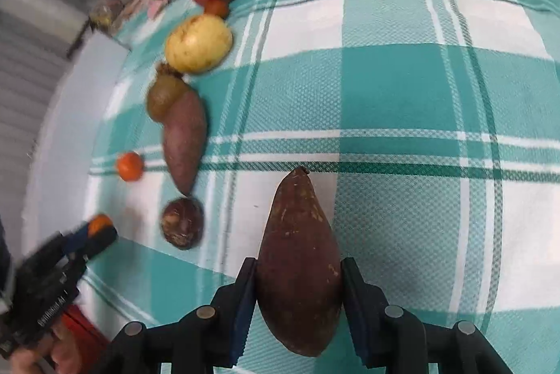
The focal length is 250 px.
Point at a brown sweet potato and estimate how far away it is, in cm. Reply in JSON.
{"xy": [297, 268], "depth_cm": 9.4}
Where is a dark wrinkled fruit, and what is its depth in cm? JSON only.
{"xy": [183, 217], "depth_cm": 16.8}
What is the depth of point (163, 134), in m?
0.175
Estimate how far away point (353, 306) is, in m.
0.083
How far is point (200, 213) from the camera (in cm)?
17.9
